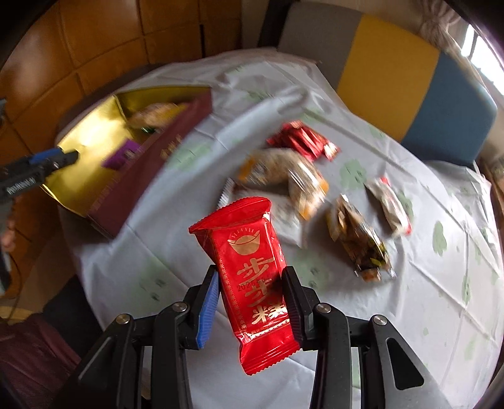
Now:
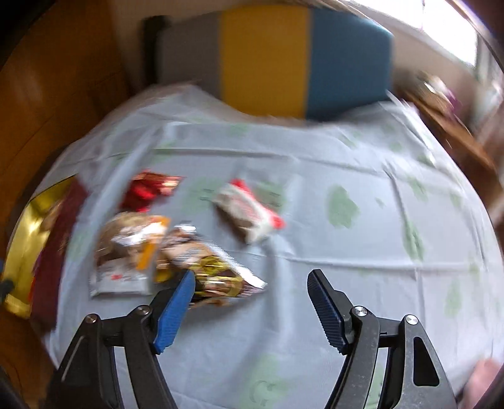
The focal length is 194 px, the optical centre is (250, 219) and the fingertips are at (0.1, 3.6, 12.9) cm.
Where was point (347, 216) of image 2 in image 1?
[441, 247]
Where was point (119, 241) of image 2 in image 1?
[296, 177]
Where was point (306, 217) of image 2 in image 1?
[421, 235]
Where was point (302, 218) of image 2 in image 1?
[419, 234]
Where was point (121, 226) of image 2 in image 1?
[295, 163]
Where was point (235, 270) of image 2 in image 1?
[386, 254]
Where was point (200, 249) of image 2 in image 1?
[367, 224]
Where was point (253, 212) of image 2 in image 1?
[400, 213]
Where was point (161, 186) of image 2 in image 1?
[325, 147]
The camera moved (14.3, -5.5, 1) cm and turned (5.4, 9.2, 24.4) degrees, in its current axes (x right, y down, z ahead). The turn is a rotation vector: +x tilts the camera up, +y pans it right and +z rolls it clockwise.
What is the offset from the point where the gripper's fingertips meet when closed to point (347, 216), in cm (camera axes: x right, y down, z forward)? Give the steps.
Match in image 1: (441, 247)
Lens distortion: too large to triangulate
Estimated depth: about 23.2 cm
Right of the camera: about 12.7 cm
Down from the camera: about -0.4 cm
Offset = (right, down, depth) - fingertips = (12.7, -0.4, 23.2) - (0.1, 3.6, 12.9) = (12.6, -4.0, 10.3) cm
Is that point where the fingertips would close? no
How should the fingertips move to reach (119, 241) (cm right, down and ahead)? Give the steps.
Match in image 1: (296, 177)
Lens distortion: too large to triangulate
Estimated depth: about 17.5 cm
Right of the camera: about -14.3 cm
Down from the camera: about 2.3 cm
Offset = (right, down, depth) - fingertips = (-14.3, 2.3, 17.5) - (0.1, 3.6, 12.9) = (-14.4, -1.3, 4.6) cm
Is that point where the fingertips would close? no
